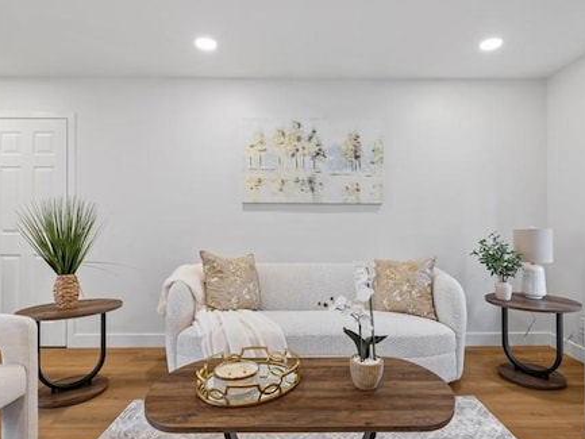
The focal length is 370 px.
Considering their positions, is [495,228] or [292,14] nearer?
[292,14]

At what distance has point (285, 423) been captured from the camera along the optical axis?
1.30 meters

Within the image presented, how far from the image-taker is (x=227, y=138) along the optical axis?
3.54 meters

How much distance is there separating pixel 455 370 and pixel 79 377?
2.75 m

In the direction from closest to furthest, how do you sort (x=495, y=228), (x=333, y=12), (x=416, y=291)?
1. (x=333, y=12)
2. (x=416, y=291)
3. (x=495, y=228)

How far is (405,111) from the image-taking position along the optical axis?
3.50 metres

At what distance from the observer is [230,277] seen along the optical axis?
9.80 feet

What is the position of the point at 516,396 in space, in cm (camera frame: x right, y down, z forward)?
(151, 119, 244)

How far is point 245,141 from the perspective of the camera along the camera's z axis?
3505 mm

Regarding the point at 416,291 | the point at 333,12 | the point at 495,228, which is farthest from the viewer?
the point at 495,228

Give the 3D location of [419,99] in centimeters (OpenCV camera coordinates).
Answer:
(120, -113, 349)

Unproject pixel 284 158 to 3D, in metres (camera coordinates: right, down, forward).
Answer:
(-0.07, -0.56, 3.48)

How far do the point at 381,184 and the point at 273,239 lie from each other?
44.6 inches

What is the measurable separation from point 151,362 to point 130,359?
22 centimetres

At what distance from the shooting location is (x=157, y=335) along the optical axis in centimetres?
354

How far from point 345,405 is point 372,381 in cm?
18

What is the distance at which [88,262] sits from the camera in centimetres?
355

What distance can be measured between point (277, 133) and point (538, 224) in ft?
8.56

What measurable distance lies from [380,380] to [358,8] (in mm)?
2130

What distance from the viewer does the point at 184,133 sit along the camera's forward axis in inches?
140

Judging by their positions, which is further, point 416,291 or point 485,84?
point 485,84

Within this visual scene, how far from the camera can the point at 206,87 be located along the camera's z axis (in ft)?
11.6
